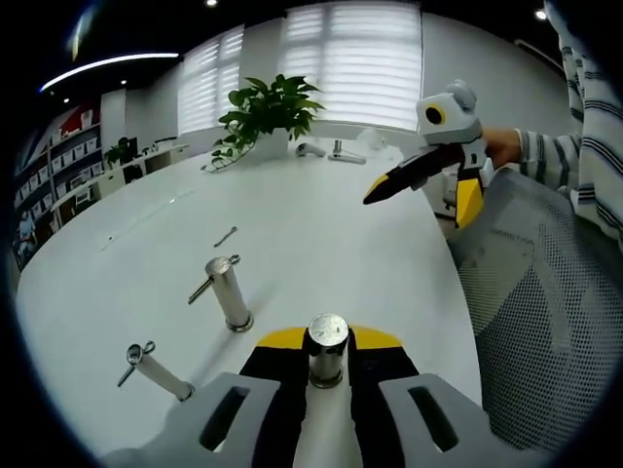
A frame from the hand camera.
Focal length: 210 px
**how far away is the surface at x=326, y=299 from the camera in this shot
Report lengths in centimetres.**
19.1

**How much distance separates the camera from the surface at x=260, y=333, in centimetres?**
15.3

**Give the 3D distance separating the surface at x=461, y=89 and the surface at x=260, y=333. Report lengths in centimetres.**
33.3

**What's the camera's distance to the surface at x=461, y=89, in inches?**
6.1

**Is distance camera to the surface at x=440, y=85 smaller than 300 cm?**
Yes.

